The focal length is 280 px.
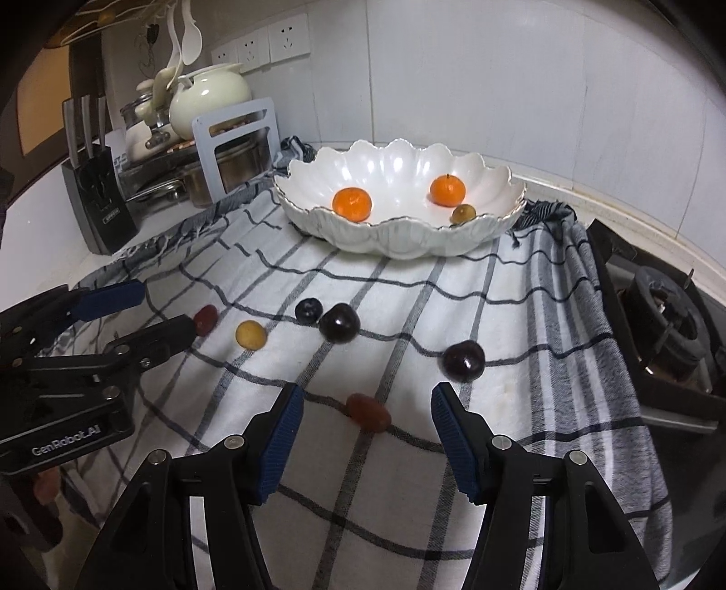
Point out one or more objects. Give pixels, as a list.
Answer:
- knife block (98, 204)
- gas burner (667, 327)

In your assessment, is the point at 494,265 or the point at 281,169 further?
the point at 281,169

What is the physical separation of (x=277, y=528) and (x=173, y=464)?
3.48 inches

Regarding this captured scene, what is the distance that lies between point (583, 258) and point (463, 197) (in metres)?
0.173

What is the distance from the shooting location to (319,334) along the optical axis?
0.686 ft

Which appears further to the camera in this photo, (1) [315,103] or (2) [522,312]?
(1) [315,103]

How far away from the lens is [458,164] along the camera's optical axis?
1.154 feet

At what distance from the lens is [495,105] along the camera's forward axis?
294 millimetres

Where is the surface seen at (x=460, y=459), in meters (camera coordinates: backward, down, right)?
(-0.078, 0.048, 0.030)

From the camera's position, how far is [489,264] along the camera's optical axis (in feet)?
0.809

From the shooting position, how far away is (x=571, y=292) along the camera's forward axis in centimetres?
19.7

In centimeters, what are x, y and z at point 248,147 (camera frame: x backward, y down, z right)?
(-39.8, -28.9, -20.8)

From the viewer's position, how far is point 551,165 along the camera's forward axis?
31.9 cm

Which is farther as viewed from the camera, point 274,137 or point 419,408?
point 274,137

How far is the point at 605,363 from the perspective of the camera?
0.133 metres

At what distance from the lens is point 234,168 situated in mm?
395

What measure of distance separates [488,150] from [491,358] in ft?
1.131

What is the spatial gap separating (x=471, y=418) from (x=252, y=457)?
0.074 metres
